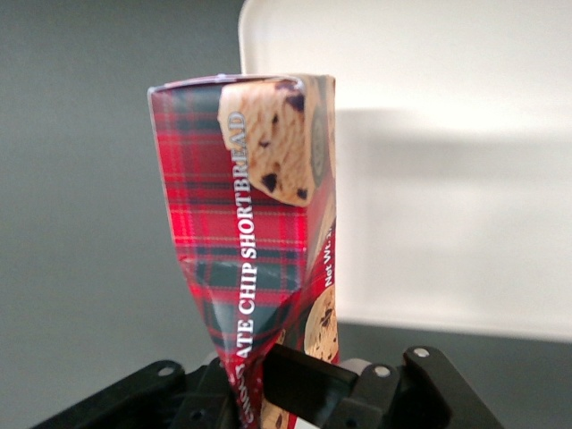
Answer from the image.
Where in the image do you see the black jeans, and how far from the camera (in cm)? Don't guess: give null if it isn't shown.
null
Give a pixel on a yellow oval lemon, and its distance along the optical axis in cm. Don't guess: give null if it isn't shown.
null
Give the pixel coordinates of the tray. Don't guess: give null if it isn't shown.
447,133
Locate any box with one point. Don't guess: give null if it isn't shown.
255,224
